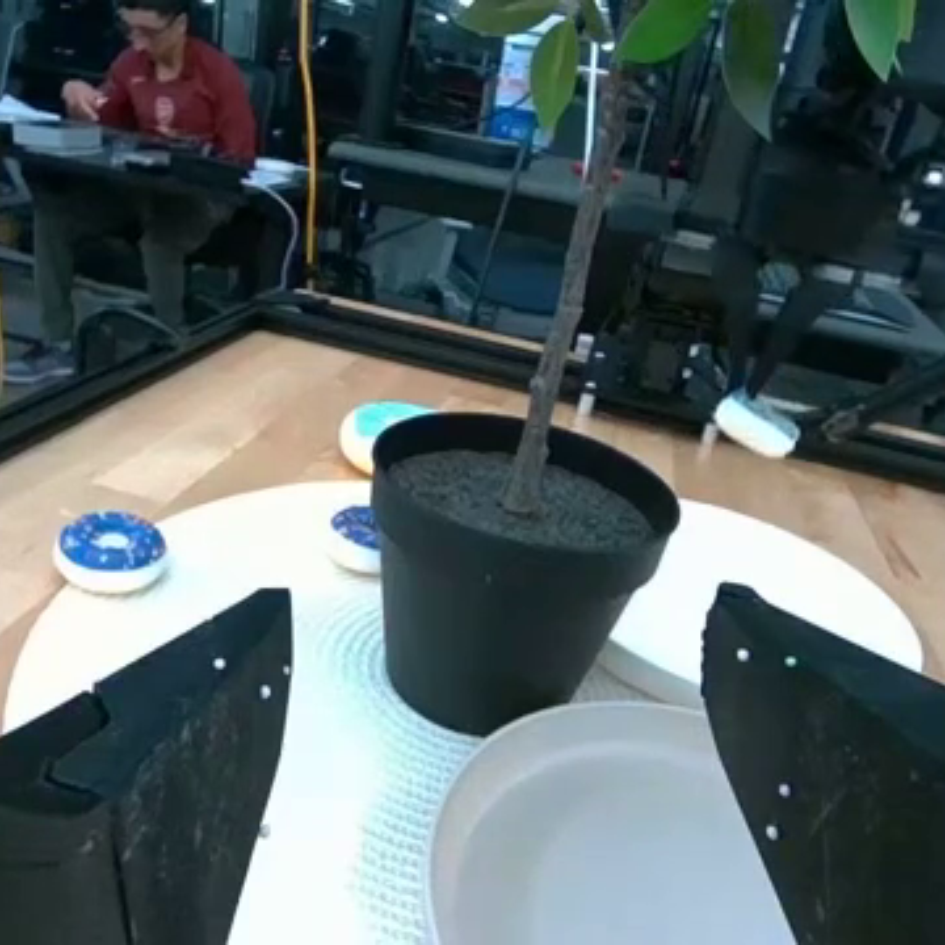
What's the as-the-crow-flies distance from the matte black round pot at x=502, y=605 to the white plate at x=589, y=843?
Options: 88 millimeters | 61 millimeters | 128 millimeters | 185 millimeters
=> 88 millimeters
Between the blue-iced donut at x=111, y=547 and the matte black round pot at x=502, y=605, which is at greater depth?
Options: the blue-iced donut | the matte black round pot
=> the blue-iced donut
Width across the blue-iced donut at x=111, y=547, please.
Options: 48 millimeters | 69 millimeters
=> 48 millimeters
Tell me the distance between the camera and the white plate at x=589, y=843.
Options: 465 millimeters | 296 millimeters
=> 296 millimeters
